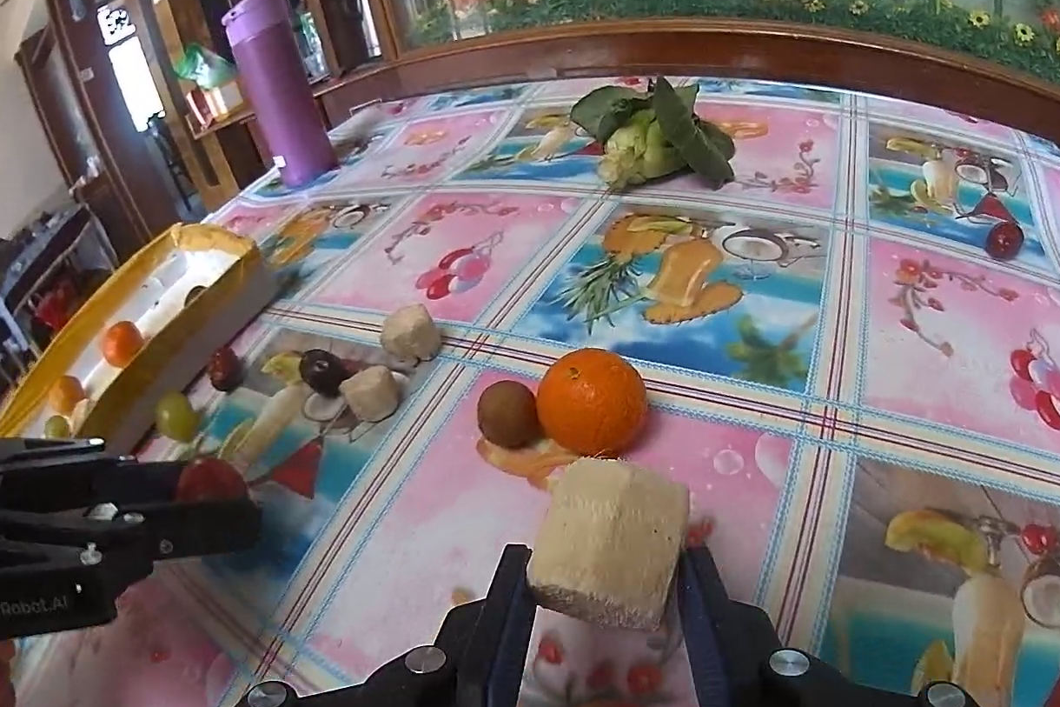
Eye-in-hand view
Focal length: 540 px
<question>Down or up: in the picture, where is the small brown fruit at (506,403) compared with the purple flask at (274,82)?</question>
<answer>Down.</answer>
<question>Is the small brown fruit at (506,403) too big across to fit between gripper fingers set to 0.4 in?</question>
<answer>Yes.</answer>
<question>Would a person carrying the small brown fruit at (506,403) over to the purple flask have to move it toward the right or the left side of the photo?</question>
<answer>Left.</answer>
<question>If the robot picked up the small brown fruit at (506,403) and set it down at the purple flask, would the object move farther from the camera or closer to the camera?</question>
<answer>Farther.</answer>
